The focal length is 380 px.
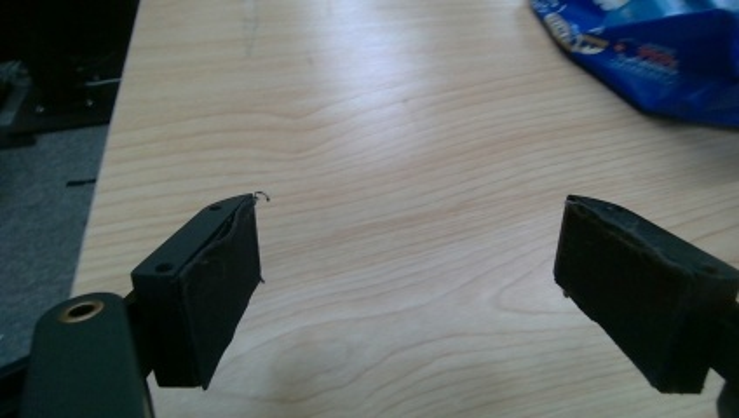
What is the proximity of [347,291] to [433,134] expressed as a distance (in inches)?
3.65

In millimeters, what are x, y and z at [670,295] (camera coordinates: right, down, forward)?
(53, 15, 66)

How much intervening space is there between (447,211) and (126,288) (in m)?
0.13

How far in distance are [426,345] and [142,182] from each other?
0.14m

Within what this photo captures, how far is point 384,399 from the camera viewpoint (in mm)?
115

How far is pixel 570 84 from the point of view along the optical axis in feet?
0.71

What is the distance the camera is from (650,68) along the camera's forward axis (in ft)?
0.65

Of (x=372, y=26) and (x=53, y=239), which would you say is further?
(x=53, y=239)

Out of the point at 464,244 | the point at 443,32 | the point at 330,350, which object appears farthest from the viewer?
the point at 443,32

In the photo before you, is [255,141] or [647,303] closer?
[647,303]

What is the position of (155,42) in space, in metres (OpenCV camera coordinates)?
(-0.133, -0.104, 0.237)

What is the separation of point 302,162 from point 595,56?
0.585ft

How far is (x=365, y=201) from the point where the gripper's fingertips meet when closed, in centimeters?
5.1

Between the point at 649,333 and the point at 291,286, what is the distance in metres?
0.10

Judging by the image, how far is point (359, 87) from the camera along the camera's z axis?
8.28 inches

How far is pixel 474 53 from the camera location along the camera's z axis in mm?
234

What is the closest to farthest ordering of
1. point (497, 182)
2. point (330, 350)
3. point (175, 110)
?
point (330, 350), point (497, 182), point (175, 110)

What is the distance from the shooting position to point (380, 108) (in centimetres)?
19.9

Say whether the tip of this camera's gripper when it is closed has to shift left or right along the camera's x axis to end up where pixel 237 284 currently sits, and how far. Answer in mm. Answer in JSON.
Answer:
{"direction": "left", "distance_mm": 40}

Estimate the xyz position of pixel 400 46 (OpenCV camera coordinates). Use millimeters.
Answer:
(21, -102, 237)

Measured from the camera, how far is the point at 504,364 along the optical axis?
0.12 meters

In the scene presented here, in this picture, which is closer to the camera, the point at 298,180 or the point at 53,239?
the point at 298,180

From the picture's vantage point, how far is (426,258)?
145 millimetres

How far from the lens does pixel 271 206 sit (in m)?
0.16

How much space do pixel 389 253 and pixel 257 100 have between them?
0.12 meters

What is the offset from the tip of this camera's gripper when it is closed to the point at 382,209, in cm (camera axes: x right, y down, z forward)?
(-0.4, -0.6, 4.6)

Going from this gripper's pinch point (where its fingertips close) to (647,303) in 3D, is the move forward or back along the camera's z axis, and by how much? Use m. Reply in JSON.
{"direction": "back", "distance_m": 0.042}
